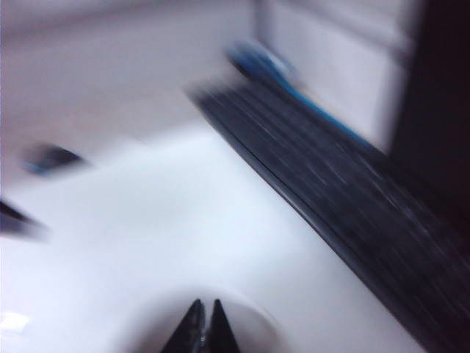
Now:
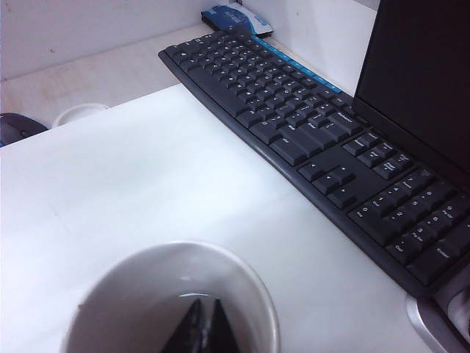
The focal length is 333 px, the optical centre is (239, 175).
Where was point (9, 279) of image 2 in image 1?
[45, 309]
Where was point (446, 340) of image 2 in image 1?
out of view
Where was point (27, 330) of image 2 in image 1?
out of view
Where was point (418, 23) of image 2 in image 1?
[446, 95]
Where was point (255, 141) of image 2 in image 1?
[284, 190]
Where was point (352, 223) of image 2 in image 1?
[379, 280]
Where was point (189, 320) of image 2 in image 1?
on the gripper
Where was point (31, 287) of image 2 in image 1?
[65, 318]
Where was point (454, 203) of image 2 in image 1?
out of view
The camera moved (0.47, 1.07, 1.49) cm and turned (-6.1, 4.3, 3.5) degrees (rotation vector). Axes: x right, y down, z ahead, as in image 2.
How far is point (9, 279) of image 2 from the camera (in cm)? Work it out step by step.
Match in image 1: (45, 309)
Lens distortion: small
Without the rotation = (45, 309) rotated by (6.1, -4.3, -3.5) degrees = (26, 287)
Parallax in x = 26 − 9 = 17 px
Pixels from centre = 26 − 239 = -213 px
Depth = (focal length × move right − pixels from centre × move ahead) ÷ parallax = (333 × 0.47 − (-213) × 1.49) ÷ 17 = (156.51 − (-317.37)) ÷ 17 = 473.88 ÷ 17 = 27.9 cm
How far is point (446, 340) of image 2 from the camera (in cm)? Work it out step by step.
Match in image 1: out of view, so can't triangulate
Depth ≈ 23.0 cm
